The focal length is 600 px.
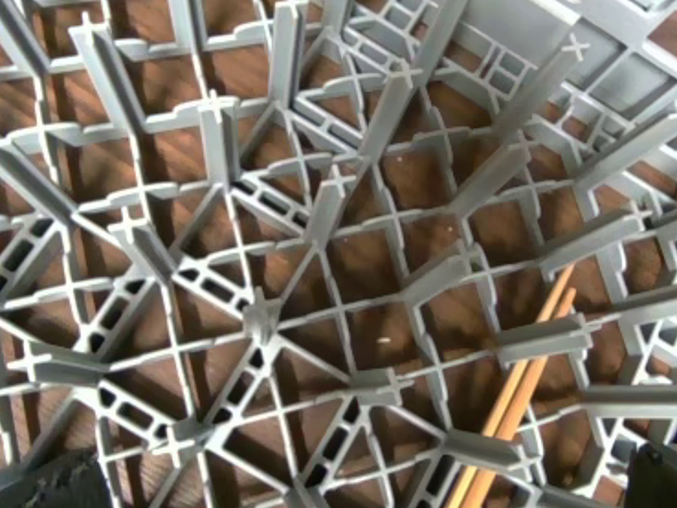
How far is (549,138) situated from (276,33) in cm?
16.6

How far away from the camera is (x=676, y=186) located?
0.34 m

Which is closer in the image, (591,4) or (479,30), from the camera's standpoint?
(591,4)

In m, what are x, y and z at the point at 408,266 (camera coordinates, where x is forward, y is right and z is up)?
(0.304, 0.036, -0.007)

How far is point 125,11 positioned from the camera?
0.32 meters

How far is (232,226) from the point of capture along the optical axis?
29.0cm

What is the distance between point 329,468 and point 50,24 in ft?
0.85

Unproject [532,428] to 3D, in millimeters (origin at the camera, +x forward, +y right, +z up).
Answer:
(277, 93, -83)

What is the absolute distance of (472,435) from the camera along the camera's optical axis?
258 millimetres

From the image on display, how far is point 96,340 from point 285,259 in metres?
0.09

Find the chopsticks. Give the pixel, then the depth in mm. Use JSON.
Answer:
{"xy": [503, 419], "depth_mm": 273}

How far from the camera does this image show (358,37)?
1.053 ft

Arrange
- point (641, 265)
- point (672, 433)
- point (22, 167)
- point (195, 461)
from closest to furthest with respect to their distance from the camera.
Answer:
point (22, 167)
point (195, 461)
point (672, 433)
point (641, 265)

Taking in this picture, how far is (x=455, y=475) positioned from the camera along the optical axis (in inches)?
10.67

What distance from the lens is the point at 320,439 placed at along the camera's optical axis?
10.98 inches

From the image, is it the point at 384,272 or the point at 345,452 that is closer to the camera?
the point at 345,452

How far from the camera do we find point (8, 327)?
0.866 ft

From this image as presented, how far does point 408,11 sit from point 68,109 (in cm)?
18.6
